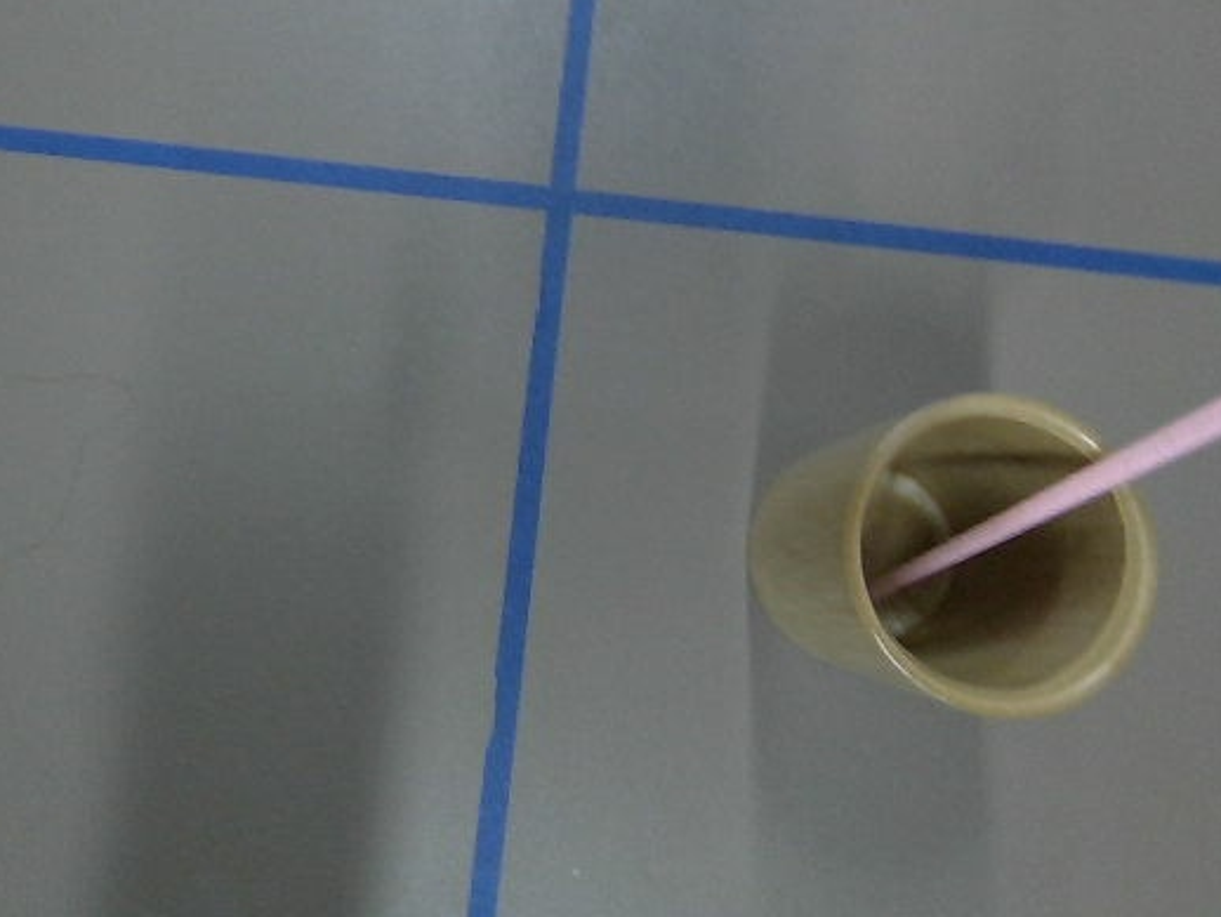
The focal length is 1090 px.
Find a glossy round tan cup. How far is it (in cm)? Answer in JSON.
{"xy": [1033, 623], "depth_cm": 31.5}
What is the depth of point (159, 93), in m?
0.429
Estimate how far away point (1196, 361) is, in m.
0.416
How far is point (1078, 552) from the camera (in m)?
0.303
